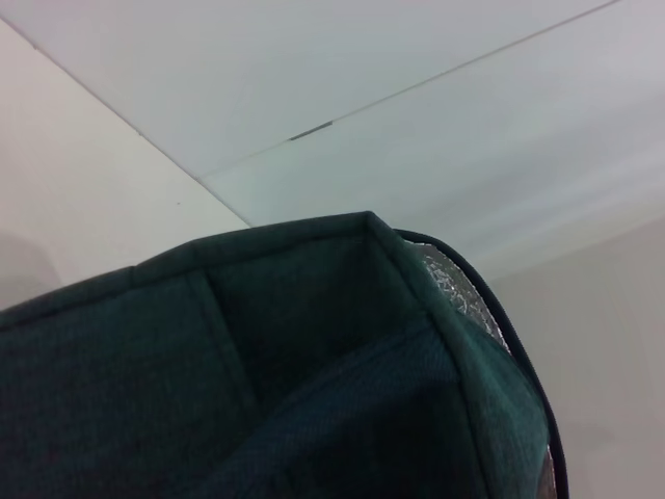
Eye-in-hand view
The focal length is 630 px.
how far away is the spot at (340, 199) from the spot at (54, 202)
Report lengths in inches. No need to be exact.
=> 17 inches
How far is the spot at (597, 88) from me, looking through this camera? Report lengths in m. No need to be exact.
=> 0.68 meters
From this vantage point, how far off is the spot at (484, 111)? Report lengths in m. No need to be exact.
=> 0.64 meters
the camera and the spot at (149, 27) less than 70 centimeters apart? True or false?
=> True
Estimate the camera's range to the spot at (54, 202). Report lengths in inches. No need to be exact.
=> 14 inches
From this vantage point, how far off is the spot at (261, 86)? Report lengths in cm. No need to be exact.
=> 49 centimeters
